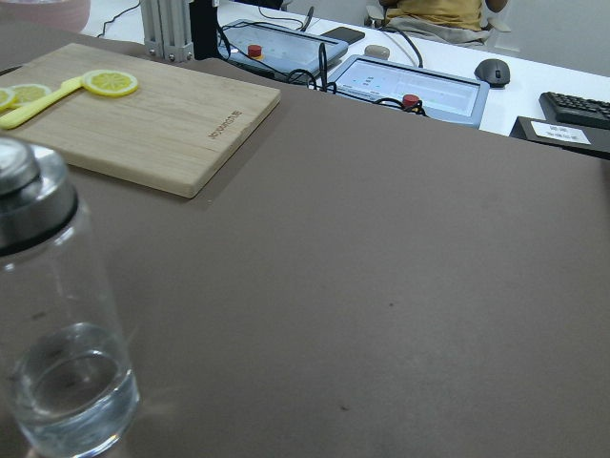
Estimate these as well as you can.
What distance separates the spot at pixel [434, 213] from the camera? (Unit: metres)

About 0.438m.

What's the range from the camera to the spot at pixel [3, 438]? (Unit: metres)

About 0.245m from the camera.

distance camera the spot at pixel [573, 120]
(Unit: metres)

About 0.825m from the camera.

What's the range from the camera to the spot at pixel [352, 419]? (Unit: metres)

About 0.272m from the camera.

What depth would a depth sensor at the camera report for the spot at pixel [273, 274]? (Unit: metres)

It's roughly 0.356m from the lens.

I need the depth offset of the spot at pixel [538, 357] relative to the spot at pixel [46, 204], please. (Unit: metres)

Depth difference is 0.155m.

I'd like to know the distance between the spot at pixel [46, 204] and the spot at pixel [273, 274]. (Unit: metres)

My estimate is 0.210m.

